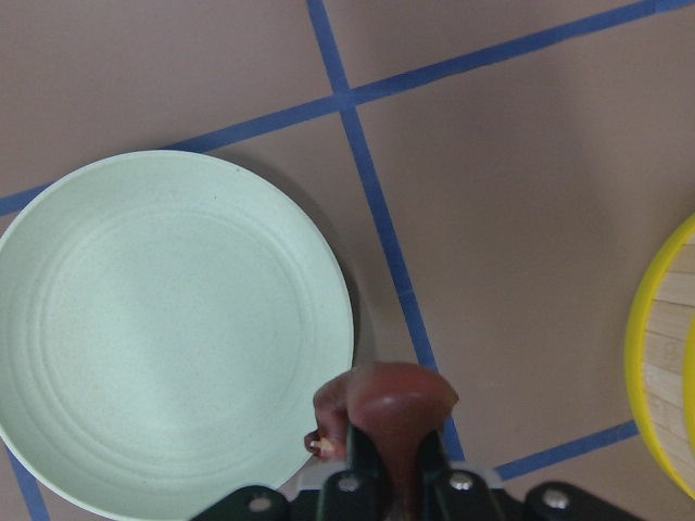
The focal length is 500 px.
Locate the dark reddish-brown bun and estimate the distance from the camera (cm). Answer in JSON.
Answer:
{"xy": [397, 398], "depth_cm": 14.0}

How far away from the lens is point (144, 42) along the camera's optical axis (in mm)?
285

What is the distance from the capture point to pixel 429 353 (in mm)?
296

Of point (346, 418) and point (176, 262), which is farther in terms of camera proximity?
point (176, 262)

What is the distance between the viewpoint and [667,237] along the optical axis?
30.1cm

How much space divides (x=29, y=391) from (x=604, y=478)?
0.34 meters

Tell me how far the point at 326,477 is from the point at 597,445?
0.24 m

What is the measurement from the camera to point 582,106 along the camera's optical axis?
29.6 centimetres

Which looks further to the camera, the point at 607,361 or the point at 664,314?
the point at 607,361

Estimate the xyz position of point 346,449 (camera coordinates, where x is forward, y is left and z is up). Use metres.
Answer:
(0.137, 0.001, -0.052)

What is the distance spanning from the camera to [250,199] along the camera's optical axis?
27.6 cm

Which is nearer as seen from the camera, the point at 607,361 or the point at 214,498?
the point at 214,498

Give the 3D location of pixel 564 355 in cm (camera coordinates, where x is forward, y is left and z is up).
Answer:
(30.0, -12.7, -5.7)

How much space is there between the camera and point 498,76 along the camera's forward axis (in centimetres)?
29.4

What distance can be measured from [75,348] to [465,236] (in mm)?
232

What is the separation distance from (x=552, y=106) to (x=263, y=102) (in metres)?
0.17

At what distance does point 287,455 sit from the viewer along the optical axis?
0.28 m

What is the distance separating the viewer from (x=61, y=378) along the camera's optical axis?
283 millimetres
